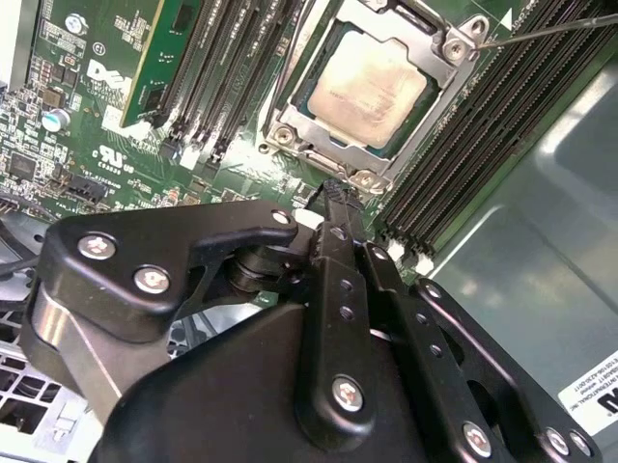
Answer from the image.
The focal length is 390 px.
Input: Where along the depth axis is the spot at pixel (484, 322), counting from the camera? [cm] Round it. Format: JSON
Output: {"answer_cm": 18}
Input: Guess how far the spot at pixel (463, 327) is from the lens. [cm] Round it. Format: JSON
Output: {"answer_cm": 11}
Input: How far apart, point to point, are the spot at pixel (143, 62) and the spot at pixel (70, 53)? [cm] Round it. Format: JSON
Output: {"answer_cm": 6}
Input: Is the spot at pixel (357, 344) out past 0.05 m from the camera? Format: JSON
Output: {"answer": true}
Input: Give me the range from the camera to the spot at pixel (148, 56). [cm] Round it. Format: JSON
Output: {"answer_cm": 14}
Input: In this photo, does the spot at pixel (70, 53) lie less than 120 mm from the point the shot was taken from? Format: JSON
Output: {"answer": false}
